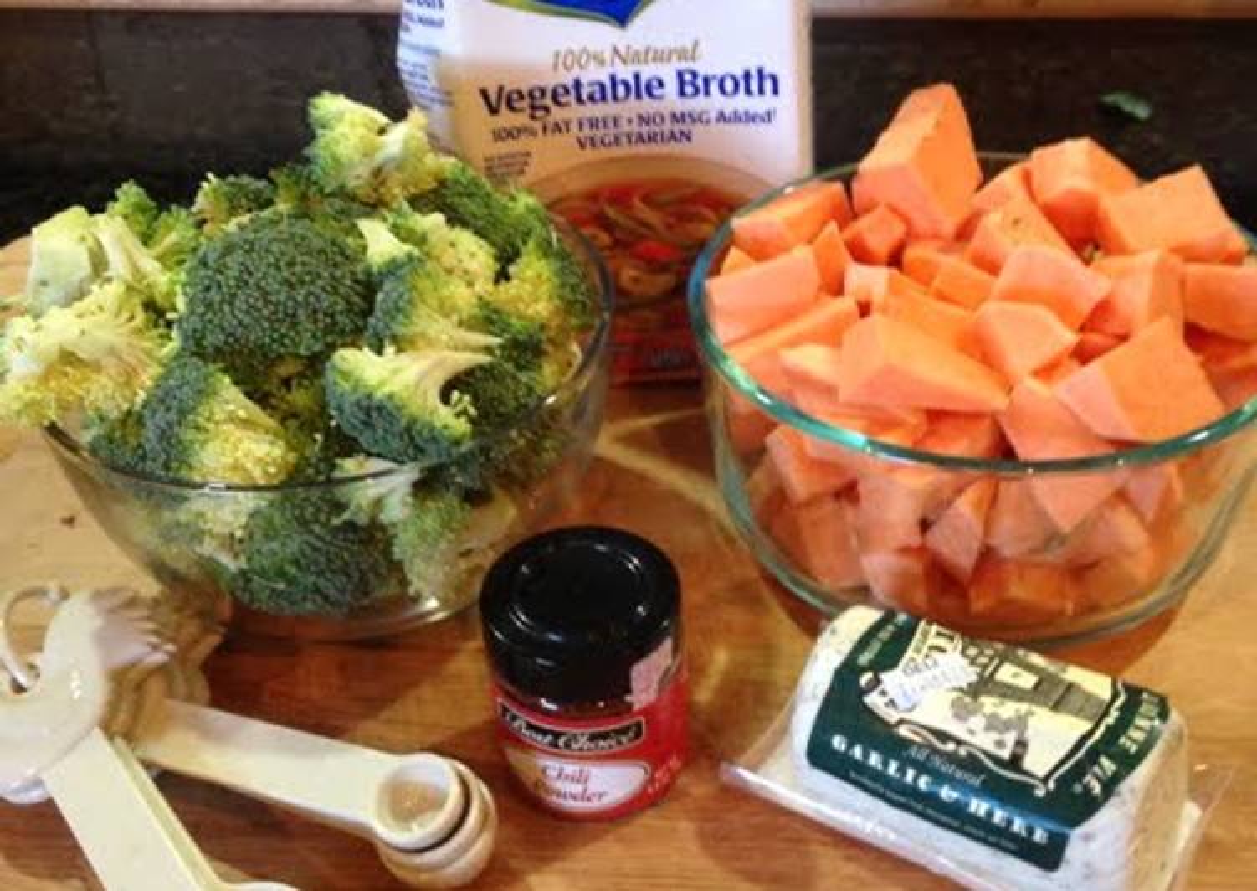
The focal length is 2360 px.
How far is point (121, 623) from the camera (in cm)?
70.1
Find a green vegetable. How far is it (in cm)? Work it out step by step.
Location: (201, 431)
Endpoints: (106, 427), (295, 449)
Apparent span = √((295 - 106)² + (449 - 427)²) = 190 px
Real span ≈ 5.5 cm
Distance = focal length · real span / apparent span = 2360 · 5.5 / 190 = 68.3 cm
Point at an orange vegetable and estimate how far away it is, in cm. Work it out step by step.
Location: (913, 370)
Endpoints: (842, 350), (1006, 396)
Apparent span = √((1006 - 842)² + (396 - 350)²) = 170 px
Real span ≈ 4.9 cm
Distance = focal length · real span / apparent span = 2360 · 4.9 / 170 = 68.0 cm
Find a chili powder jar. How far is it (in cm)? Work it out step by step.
Location: (588, 669)
Endpoints: (571, 531), (605, 816)
Apparent span = √((605 - 571)² + (816 - 531)²) = 287 px
Real span ≈ 8.1 cm
Distance = focal length · real span / apparent span = 2360 · 8.1 / 287 = 66.6 cm
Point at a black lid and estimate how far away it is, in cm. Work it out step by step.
Location: (578, 612)
Endpoints: (487, 650), (675, 573)
Apparent span = √((675 - 487)² + (650 - 573)²) = 203 px
Real span ≈ 5.6 cm
Distance = focal length · real span / apparent span = 2360 · 5.6 / 203 = 65.1 cm
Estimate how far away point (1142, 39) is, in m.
0.900
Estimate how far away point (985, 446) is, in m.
0.693
